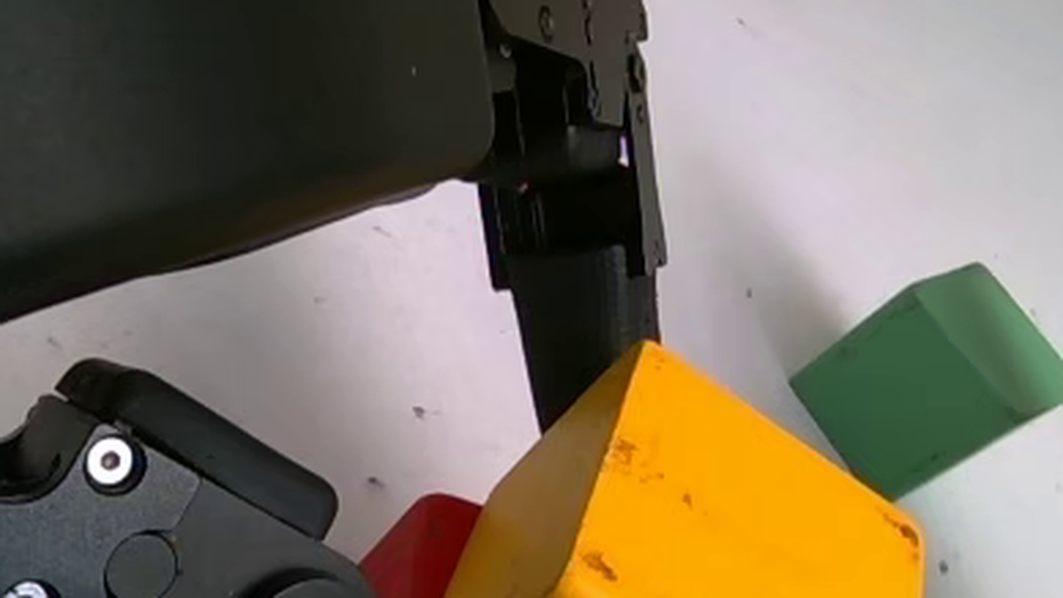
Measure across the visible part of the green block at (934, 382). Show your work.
Physical size ≈ 4.5 cm
Edges: (882, 309), (982, 449)
Size in the image = √((982 - 882)² + (449 - 309)²) = 172 px
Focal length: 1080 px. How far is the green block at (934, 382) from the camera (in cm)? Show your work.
Distance = focal length × physical size / size in the image = 1080 × 4.5 / 172 = 28.3 cm
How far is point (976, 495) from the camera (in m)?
0.333
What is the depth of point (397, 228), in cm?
26.9
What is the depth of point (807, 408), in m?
0.316
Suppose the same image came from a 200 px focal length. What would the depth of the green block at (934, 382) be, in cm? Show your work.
Distance = focal length × physical size / size in the image = 200 × 4.5 / 172 = 5.2 cm
